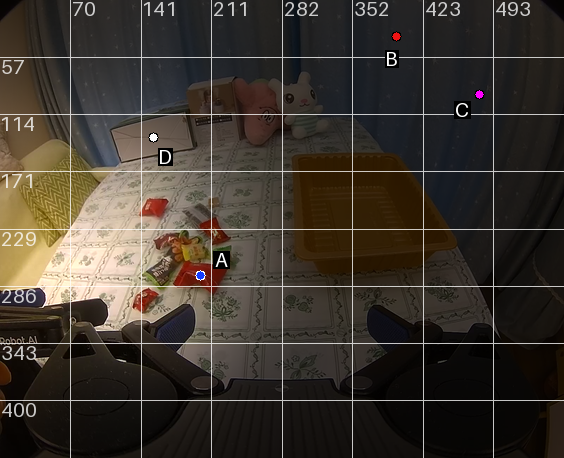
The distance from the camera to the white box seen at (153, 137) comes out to 677 millimeters.
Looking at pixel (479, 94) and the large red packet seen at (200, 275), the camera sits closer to the large red packet seen at (200, 275).
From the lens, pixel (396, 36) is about 609 millimeters away.
